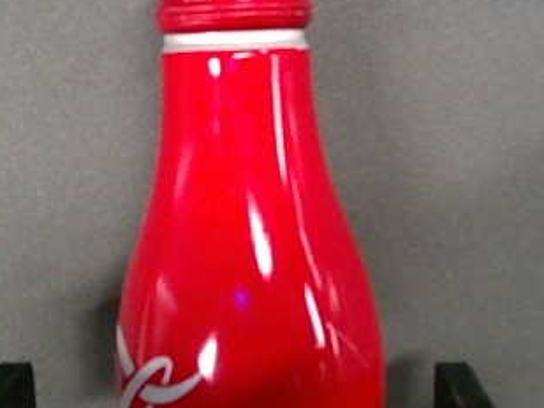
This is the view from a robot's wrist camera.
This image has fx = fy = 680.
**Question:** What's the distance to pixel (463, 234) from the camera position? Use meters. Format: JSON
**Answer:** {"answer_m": 0.159}

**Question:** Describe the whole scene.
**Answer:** A shiny red bottle with a red cap and a white ring below it is seen against a plain grey background. Part of a white looping design shows near the lower left of the bottle. Two dark gripper tips poke in at the bottom corners.

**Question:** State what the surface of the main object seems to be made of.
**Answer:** It seems to be made of a smooth, glossy material such as plastic or coated metal.

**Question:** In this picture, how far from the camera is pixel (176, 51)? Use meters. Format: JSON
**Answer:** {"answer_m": 0.123}

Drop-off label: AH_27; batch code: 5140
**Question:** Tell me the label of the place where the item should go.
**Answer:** AH_27

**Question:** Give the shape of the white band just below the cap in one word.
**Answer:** Ring

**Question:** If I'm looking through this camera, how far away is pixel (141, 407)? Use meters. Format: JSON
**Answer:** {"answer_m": 0.127}

